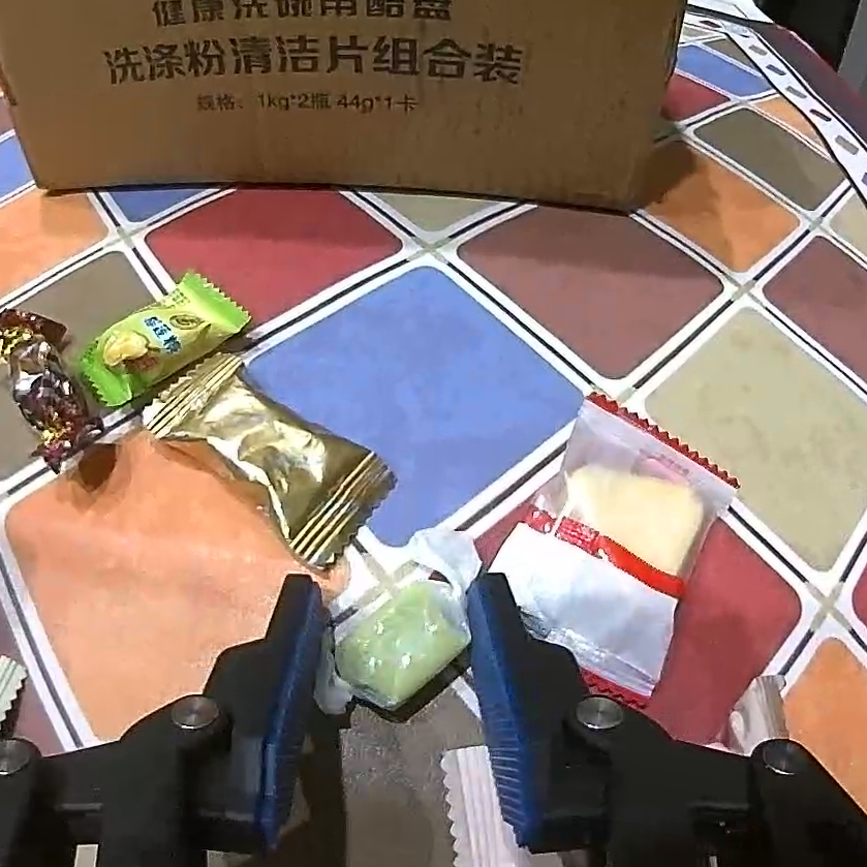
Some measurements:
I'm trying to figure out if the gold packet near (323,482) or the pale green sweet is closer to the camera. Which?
the pale green sweet

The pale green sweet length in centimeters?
approximately 2.5 cm

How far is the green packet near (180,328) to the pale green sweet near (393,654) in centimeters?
approximately 9.7 cm

